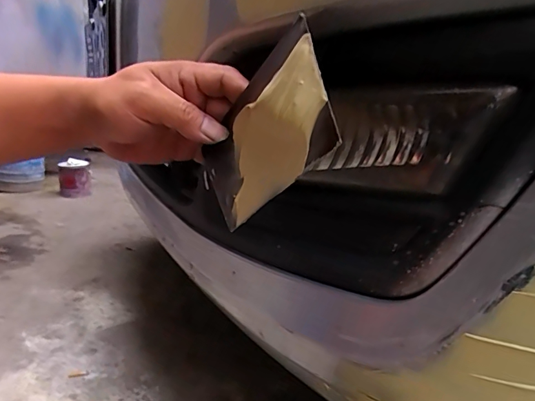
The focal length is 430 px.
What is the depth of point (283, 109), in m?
0.276
